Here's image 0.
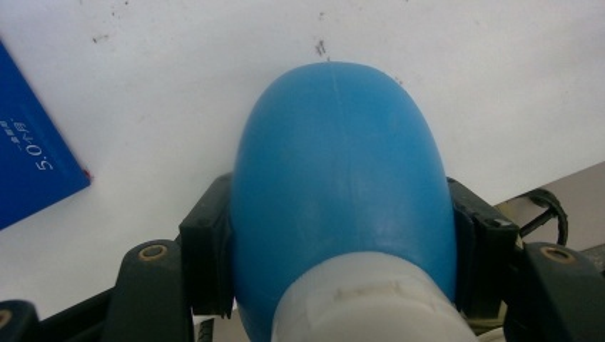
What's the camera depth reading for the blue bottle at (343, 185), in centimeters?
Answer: 7.0 cm.
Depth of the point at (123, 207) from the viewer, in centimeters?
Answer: 22.8 cm.
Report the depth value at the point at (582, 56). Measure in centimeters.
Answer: 22.2 cm.
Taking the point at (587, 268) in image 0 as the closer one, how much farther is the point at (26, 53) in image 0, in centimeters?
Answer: 13.6 cm.
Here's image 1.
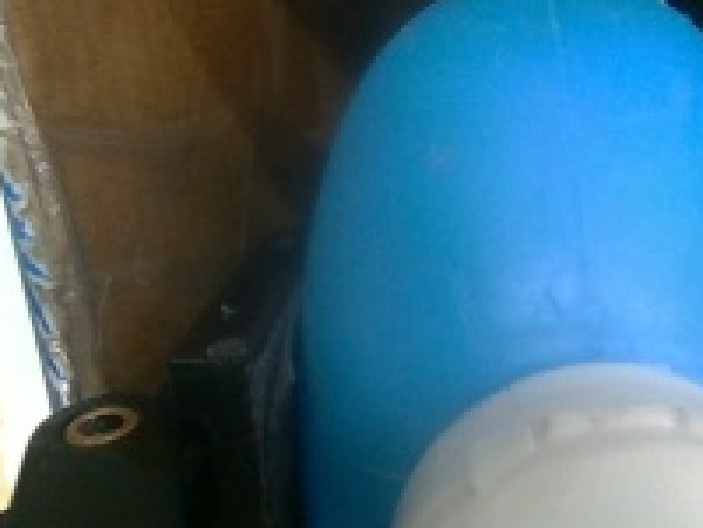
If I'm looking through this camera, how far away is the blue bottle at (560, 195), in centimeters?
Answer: 7.2 cm.
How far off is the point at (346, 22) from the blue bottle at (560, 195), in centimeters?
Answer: 13.7 cm.
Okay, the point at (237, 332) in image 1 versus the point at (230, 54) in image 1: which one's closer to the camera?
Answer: The point at (237, 332) in image 1.
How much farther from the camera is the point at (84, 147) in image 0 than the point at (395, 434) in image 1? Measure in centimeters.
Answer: 13.9 cm.
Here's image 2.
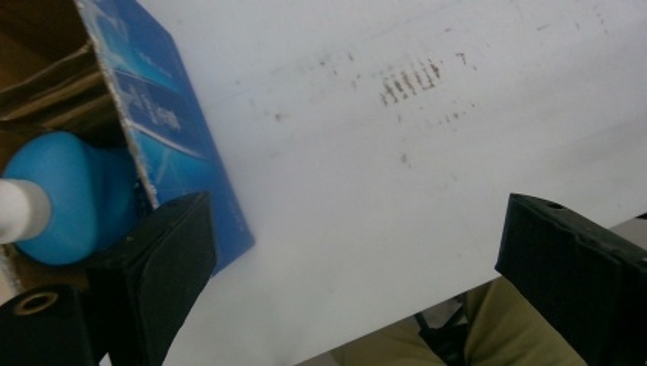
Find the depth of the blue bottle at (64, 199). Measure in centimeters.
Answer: 18.7 cm.
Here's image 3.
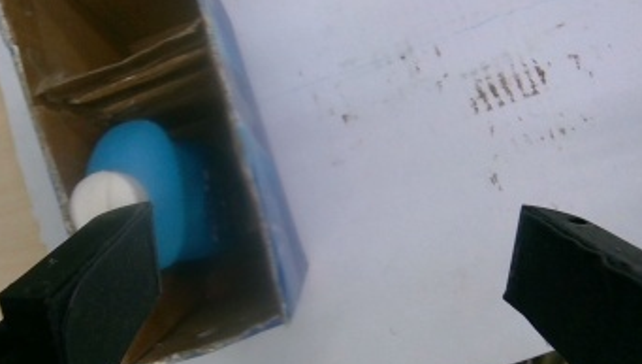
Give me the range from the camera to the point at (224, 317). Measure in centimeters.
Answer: 26.0 cm.
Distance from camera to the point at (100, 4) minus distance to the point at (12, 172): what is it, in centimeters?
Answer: -7.8 cm.
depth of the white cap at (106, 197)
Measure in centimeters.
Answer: 17.4 cm.
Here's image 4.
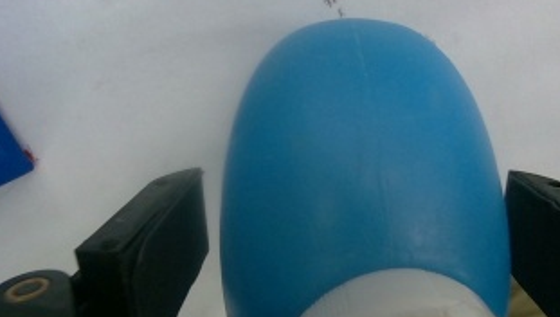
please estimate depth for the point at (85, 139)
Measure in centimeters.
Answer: 22.6 cm.
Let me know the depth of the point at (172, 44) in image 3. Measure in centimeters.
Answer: 21.1 cm.
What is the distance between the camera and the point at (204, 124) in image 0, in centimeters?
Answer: 21.6 cm.
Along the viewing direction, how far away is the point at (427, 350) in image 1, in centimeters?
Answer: 7.4 cm.
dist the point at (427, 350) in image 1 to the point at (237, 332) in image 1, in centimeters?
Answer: 2.0 cm.
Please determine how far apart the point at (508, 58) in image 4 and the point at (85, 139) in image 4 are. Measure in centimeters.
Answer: 24.1 cm.
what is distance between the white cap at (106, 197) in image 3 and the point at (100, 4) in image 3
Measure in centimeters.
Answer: 20.5 cm.
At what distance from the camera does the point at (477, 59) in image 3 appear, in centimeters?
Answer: 38.4 cm.
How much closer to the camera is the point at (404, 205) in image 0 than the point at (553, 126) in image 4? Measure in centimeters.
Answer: 15.0 cm.
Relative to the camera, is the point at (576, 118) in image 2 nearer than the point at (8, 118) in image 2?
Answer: No.
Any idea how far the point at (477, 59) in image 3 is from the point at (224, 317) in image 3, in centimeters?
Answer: 31.1 cm.
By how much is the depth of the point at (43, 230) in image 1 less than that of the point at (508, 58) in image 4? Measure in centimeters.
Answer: 13.6 cm.
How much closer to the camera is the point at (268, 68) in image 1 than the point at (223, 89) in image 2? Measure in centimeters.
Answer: 22.4 cm.
